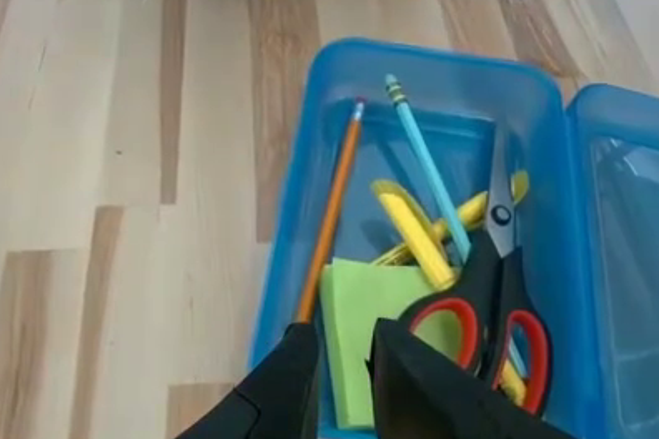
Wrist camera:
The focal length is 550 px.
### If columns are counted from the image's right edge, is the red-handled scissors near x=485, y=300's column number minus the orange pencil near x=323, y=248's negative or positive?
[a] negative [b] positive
a

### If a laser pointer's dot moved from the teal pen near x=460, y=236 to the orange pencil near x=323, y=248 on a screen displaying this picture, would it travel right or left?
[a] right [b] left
b

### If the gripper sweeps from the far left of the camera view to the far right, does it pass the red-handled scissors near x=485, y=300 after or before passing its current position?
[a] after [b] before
a

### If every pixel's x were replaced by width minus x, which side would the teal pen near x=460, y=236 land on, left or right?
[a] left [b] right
a

